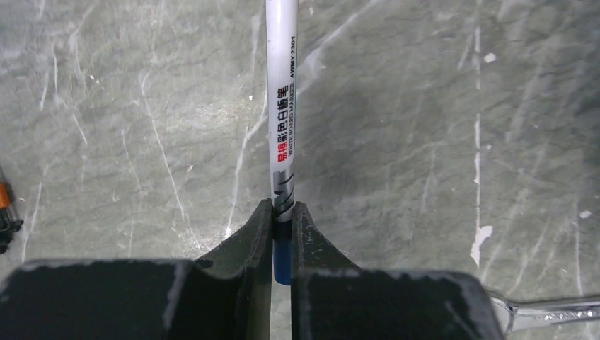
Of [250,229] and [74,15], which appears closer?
[250,229]

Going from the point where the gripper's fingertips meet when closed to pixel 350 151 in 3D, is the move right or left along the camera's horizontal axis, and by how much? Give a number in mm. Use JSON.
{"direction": "right", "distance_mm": 42}

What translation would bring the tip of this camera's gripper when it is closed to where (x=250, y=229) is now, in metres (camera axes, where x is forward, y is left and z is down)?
(-0.044, 0.011, 0.002)

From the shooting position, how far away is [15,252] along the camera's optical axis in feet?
0.688

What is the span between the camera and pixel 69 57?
191 mm

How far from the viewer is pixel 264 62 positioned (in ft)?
0.651

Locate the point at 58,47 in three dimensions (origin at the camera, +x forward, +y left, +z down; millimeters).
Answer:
(189, 151, -78)

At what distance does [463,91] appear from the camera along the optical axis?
0.209 metres

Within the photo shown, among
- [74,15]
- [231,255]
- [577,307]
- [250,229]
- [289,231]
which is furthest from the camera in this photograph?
[577,307]

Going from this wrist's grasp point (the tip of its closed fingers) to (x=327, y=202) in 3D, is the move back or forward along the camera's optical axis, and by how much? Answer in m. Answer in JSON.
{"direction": "forward", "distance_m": 0.068}

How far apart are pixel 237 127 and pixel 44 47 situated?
12.9 cm

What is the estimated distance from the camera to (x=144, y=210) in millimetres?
210

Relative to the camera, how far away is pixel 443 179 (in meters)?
0.219

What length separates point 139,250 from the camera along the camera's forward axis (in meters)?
0.215

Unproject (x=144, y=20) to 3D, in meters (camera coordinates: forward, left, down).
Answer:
(0.190, 0.097, -0.095)

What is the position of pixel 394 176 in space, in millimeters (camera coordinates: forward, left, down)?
(216, -67, 3)

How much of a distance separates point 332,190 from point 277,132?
10.9 cm

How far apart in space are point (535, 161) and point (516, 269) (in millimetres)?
85

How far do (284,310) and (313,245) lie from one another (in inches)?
6.36

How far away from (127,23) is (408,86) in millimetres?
186

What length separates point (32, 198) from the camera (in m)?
0.204

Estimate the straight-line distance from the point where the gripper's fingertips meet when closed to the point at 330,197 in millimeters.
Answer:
73

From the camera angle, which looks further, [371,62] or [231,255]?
[371,62]

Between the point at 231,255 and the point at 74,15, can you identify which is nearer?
the point at 231,255

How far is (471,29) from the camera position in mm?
202

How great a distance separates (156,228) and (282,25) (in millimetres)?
172

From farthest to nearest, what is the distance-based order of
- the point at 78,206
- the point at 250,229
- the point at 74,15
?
the point at 78,206 > the point at 74,15 > the point at 250,229
